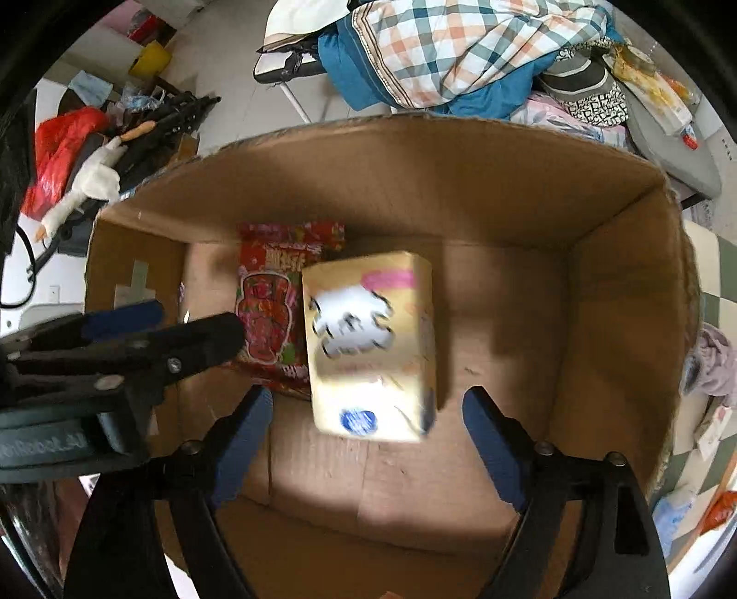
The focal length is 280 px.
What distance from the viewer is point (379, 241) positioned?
6.82 inches

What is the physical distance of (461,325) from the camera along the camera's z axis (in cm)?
16.1

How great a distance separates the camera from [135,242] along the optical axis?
0.569 feet

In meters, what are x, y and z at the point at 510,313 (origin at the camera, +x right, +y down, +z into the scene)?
(0.085, 0.000, 0.153)

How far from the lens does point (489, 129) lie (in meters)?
0.063

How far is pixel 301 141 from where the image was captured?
0.081 metres

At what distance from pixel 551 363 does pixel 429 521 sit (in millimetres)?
141

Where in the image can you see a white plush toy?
(92, 184)

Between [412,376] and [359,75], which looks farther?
[359,75]

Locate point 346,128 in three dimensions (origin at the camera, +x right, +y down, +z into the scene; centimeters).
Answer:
(-0.6, -5.7, 7.4)

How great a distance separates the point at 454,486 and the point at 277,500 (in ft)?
0.487

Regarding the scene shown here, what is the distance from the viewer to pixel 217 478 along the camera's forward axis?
0.206 feet

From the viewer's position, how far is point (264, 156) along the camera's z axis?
0.090 meters

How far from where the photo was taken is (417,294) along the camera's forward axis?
0.412 feet

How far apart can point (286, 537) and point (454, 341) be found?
19.8cm

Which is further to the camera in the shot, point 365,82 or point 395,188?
point 365,82

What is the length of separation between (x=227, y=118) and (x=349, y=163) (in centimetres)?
157.2

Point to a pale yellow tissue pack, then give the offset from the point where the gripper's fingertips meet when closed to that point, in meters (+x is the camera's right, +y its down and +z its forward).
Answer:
[371, 346], offset (0.002, -0.022, 0.000)

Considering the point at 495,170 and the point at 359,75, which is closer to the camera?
the point at 495,170
